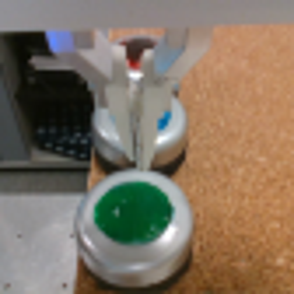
Query: The green button width, in inches?
Result: around 1.6 inches
Query: depth from camera for the green button
(Unit: inches)
Result: around 8.1 inches
